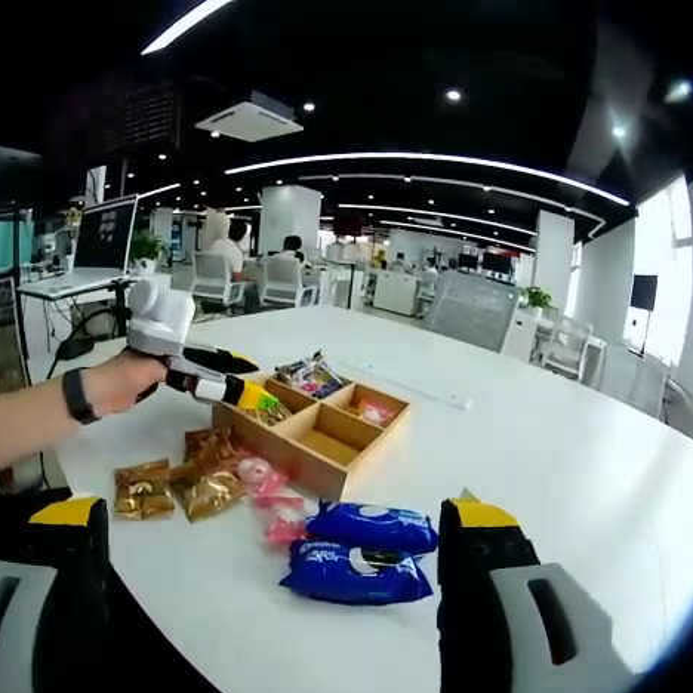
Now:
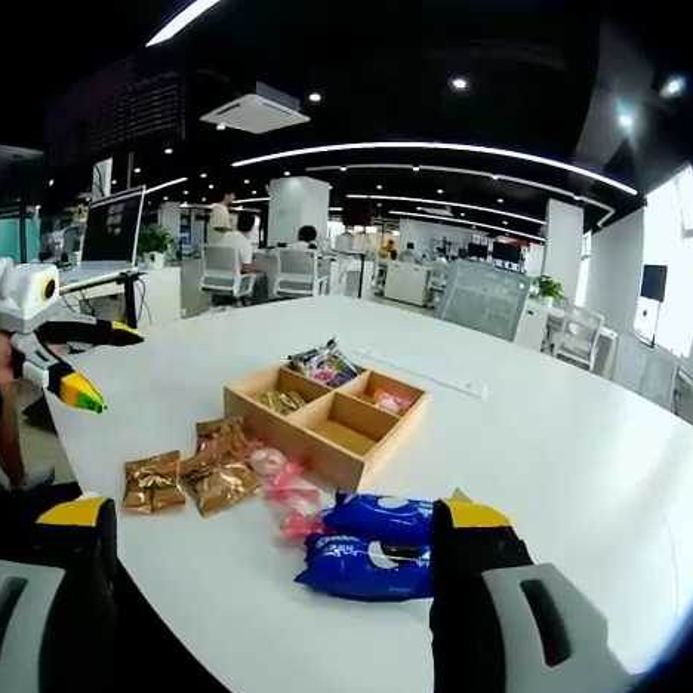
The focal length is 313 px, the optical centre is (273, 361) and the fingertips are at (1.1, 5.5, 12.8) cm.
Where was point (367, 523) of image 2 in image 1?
[349, 530]
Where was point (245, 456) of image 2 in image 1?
[232, 465]
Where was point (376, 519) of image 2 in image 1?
[358, 526]
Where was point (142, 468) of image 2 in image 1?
[133, 475]
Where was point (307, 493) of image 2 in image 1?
[292, 501]
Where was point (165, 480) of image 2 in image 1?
[154, 487]
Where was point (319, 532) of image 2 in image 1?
[302, 538]
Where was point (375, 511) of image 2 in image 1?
[356, 519]
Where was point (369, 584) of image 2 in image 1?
[350, 588]
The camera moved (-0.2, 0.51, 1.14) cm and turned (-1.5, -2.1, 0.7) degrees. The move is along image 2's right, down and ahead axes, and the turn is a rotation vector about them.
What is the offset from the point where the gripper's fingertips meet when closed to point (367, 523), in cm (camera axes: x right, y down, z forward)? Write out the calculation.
In image 1: (349, 530)
Lens distortion: too large to triangulate
Depth ~ 21.1 cm
Right of the camera ~ 7.3 cm
Down from the camera ~ 12.6 cm
From the fingertips = (right, down, depth) - fingertips = (7.3, 12.6, 21.1) - (1.1, 5.5, 12.8) = (6.2, 7.1, 8.3) cm
If I closed now, would that point be between the fingertips? no
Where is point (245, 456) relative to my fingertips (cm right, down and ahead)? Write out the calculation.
In image 1: (232, 465)
Lens distortion: small
Without the rotation = (232, 465) rotated by (1.5, 2.1, -0.7) degrees = (245, 456)
Shift in x = 245 - 245 = 0 px, too small to triangulate
Depth ~ 31.2 cm
Right of the camera ~ -3.0 cm
Down from the camera ~ 9.9 cm
From the fingertips = (right, down, depth) - fingertips = (-3.0, 9.9, 31.2) - (1.1, 5.5, 12.8) = (-4.1, 4.4, 18.4) cm
If I closed now, would that point be between the fingertips? no
